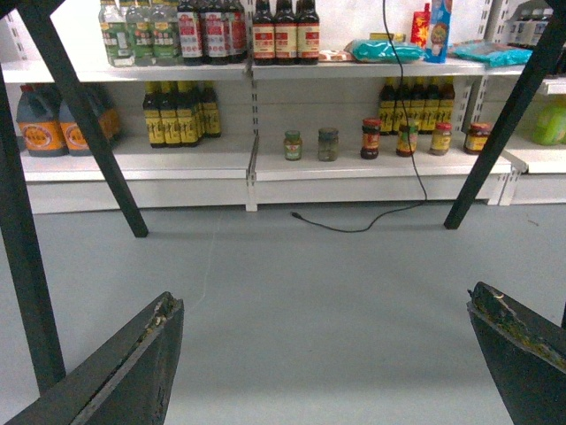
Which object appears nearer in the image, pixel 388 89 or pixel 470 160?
pixel 470 160

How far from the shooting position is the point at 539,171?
4.033 feet

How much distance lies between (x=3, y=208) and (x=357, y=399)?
2.300ft

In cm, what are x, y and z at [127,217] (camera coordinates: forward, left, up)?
(107.8, 49.5, 0.9)

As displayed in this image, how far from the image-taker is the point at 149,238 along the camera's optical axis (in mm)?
1150

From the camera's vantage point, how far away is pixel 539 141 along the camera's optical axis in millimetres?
1385

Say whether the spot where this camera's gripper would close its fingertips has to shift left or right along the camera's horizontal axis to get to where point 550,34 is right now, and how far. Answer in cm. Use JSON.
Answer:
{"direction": "right", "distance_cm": 54.2}

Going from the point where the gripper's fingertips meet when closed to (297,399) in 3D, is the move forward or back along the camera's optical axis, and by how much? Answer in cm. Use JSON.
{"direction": "forward", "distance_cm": 58.6}

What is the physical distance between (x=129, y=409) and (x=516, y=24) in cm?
169.8

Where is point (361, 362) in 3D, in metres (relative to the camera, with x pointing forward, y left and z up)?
(0.757, -0.149, -0.304)

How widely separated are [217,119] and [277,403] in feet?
3.60

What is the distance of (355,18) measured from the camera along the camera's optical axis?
132.2cm

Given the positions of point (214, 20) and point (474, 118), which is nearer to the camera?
point (214, 20)

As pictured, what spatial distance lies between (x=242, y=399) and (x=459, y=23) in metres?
1.47

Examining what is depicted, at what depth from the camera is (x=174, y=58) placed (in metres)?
1.13

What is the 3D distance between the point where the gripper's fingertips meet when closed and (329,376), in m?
0.70

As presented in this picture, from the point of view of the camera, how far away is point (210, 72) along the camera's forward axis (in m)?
1.09

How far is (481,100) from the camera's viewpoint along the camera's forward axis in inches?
58.10

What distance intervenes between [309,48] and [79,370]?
1.16 m

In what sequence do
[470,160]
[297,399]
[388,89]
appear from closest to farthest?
1. [297,399]
2. [470,160]
3. [388,89]

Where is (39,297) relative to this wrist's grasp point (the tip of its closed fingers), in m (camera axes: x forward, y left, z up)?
(0.525, 0.453, -0.115)

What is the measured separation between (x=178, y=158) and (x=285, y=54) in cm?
51.5

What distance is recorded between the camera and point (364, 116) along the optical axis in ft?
4.87

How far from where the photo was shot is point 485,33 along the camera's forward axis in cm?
138.3

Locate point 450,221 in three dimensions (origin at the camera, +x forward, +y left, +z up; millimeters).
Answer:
(1179, -529, -5)

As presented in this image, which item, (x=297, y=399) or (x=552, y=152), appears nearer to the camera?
(x=297, y=399)

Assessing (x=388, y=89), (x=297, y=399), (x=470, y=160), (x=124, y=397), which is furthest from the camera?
(x=388, y=89)
